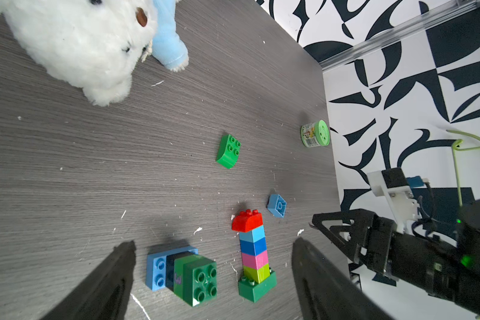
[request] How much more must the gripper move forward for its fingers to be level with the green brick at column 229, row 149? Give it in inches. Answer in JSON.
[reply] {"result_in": 9.5}
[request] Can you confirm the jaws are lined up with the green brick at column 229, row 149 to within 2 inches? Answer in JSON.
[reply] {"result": false}
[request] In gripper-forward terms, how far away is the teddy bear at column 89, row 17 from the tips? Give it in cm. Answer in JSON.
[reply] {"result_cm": 12.5}
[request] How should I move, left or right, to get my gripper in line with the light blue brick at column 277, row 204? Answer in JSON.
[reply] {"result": "right"}
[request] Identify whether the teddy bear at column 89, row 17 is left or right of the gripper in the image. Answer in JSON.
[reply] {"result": "left"}
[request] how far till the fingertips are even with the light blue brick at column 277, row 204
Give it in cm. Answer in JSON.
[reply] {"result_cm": 24.6}
